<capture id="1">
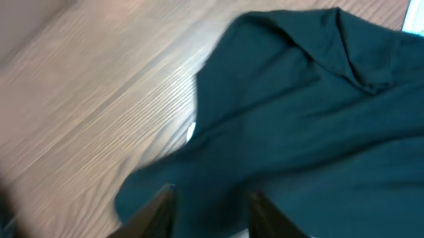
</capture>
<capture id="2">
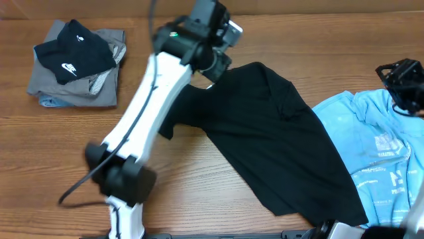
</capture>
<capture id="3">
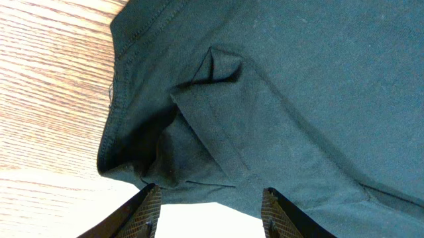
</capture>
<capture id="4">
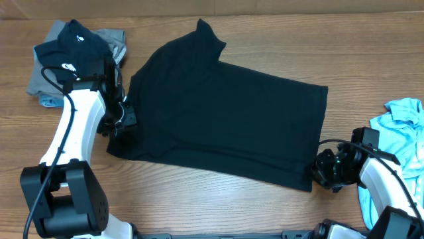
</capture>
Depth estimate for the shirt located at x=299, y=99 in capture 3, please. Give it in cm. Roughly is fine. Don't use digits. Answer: Seventeen centimetres.
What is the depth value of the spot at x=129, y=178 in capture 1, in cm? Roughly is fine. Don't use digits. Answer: Thirty-two centimetres.
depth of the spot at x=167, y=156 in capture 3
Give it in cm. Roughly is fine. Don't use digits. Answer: Eighteen centimetres.
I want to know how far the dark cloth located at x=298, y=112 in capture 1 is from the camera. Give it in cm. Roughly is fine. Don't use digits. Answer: Thirty-one centimetres.
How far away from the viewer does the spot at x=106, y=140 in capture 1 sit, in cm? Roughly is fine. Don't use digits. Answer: Thirty-three centimetres.
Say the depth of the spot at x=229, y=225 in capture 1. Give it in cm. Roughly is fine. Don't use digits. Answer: Thirty-one centimetres.
